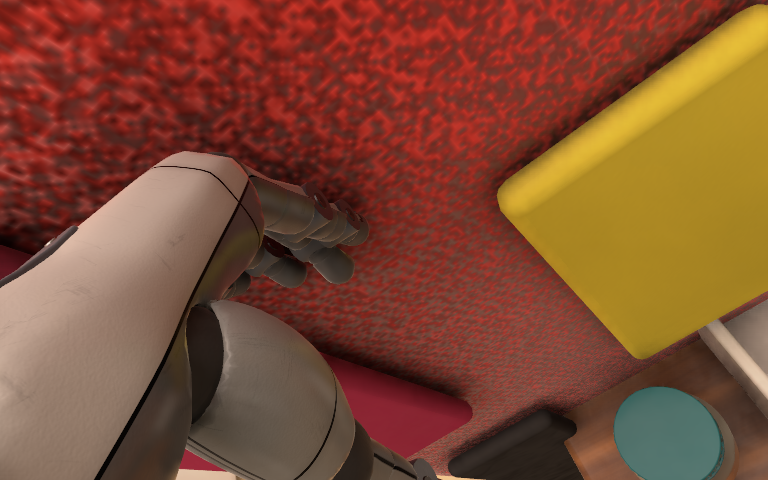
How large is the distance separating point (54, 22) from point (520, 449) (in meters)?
0.562

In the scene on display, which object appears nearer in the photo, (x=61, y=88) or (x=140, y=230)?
(x=140, y=230)

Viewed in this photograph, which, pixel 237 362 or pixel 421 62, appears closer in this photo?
pixel 237 362

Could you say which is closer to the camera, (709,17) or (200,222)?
(200,222)

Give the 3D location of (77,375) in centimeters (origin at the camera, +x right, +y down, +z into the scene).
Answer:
(-4.1, 1.8, 7.1)

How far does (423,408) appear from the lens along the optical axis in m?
0.372

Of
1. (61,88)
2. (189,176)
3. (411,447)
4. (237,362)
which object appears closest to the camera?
(237,362)

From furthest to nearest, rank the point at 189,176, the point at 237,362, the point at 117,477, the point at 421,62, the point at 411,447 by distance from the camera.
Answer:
the point at 411,447
the point at 421,62
the point at 189,176
the point at 237,362
the point at 117,477

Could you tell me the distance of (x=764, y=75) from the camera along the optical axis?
214 millimetres

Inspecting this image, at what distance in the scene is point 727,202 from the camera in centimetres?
28.8

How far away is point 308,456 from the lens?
0.106 meters

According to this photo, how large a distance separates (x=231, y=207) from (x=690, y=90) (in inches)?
7.31

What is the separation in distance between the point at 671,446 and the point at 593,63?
1.115 feet

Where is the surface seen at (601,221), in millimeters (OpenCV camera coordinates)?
(107, -9, 258)

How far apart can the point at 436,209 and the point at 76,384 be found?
0.193m

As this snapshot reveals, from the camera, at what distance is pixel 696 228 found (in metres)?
0.300

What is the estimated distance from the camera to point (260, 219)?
130mm

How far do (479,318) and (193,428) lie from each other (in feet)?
0.906

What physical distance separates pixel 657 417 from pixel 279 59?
0.416 m

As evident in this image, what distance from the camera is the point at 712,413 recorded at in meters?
0.452

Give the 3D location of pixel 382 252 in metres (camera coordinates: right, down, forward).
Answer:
(-0.001, 0.006, 0.259)

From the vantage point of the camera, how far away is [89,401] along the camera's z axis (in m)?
0.070

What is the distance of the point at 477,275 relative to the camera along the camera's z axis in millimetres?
307
